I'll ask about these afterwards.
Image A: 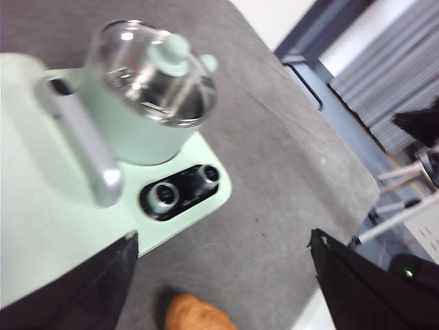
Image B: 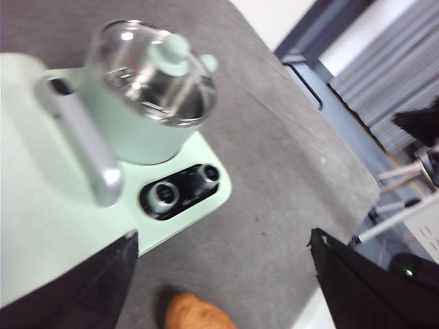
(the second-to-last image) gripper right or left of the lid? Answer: Right.
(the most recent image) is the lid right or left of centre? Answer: Left.
